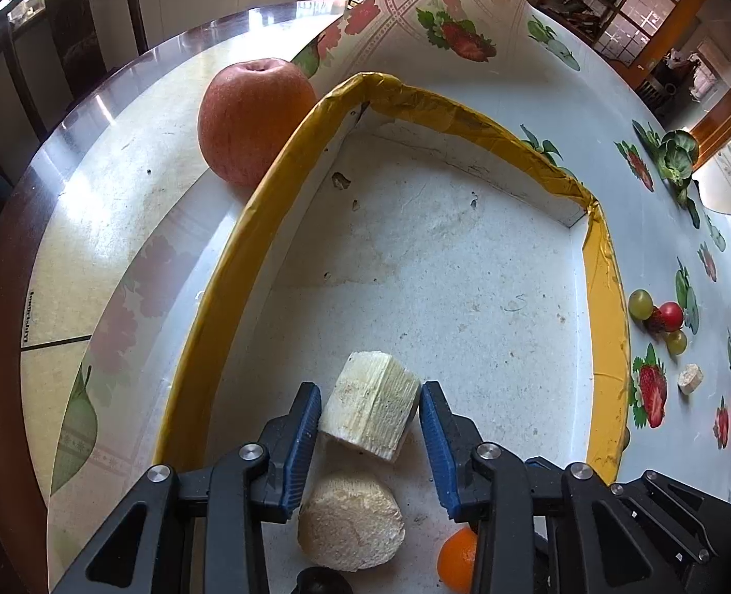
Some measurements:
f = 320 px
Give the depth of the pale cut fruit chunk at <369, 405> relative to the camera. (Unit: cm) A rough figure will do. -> 10 cm
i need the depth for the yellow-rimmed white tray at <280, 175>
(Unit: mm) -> 111 mm
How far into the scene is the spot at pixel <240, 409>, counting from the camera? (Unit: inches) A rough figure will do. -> 5 in
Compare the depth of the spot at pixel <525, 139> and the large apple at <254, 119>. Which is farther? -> the spot at pixel <525, 139>
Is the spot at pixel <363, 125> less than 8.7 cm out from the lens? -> nope
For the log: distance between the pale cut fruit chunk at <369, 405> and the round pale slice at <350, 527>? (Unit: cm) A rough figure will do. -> 4 cm
